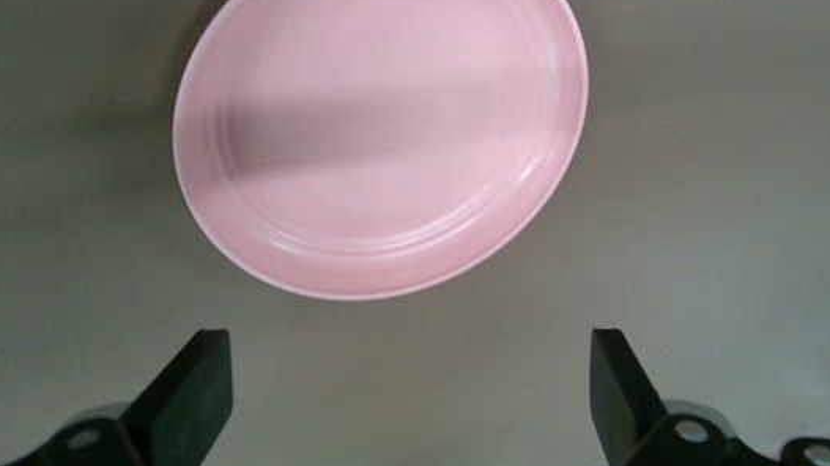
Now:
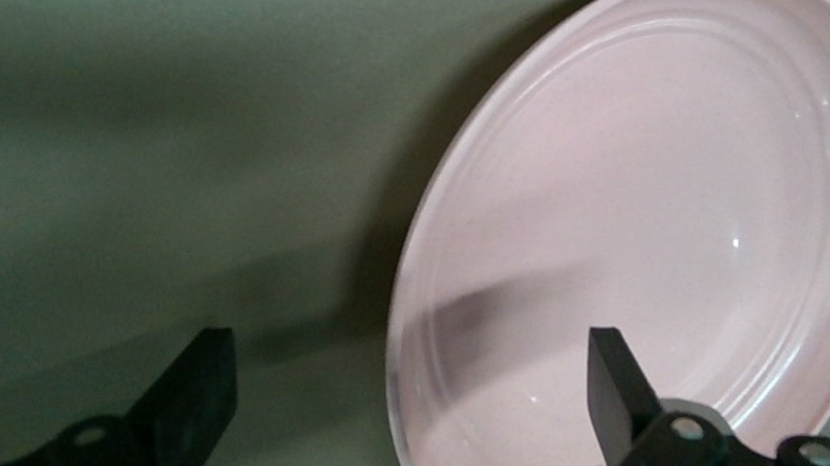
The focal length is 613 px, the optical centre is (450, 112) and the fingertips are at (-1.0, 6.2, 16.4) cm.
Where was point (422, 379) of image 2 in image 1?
[212, 156]
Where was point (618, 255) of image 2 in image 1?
[379, 105]
